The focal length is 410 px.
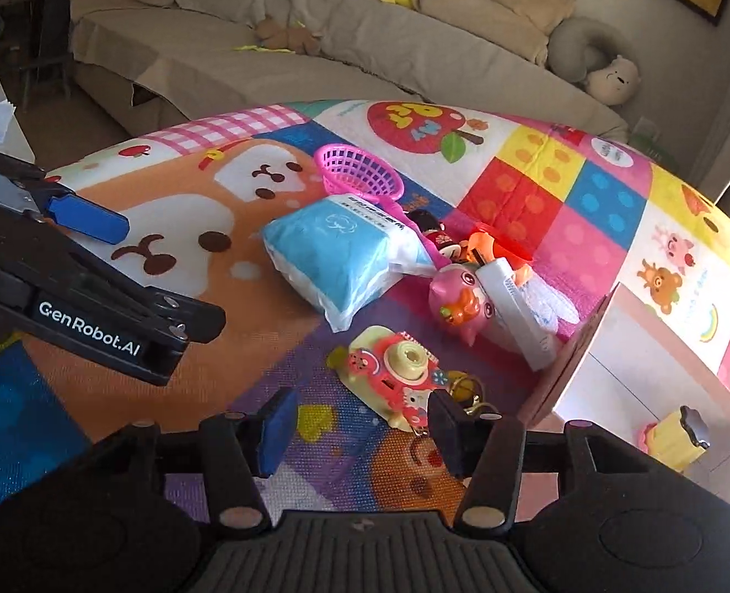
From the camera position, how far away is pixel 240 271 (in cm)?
25.0

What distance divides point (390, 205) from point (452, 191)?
154 mm

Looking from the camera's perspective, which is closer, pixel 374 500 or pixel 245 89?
pixel 374 500

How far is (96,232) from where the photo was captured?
0.208m

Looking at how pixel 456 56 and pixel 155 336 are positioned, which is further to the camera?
pixel 456 56

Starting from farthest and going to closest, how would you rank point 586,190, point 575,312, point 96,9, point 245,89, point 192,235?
point 96,9, point 245,89, point 586,190, point 575,312, point 192,235

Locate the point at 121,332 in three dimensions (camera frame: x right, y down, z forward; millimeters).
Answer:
(-72, 11, 106)

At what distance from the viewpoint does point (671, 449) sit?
0.224 m

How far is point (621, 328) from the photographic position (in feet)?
0.959

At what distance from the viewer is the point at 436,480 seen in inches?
7.37

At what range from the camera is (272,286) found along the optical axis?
0.250 metres

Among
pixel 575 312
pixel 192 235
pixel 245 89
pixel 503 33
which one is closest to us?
pixel 192 235

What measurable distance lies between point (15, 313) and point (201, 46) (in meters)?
1.334

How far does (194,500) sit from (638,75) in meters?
1.446

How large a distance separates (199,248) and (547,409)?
22.2 centimetres

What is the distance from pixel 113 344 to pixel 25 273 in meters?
0.035

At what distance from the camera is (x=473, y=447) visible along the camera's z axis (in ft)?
0.317

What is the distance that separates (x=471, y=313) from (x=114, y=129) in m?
1.639

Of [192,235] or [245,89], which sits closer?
[192,235]

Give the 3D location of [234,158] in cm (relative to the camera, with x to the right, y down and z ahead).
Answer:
(-11.9, -12.6, 34.8)

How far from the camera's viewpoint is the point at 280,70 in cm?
96.8

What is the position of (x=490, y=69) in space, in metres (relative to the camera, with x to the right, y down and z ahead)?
(0.380, -0.687, 1.068)

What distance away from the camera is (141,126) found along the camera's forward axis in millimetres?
1159
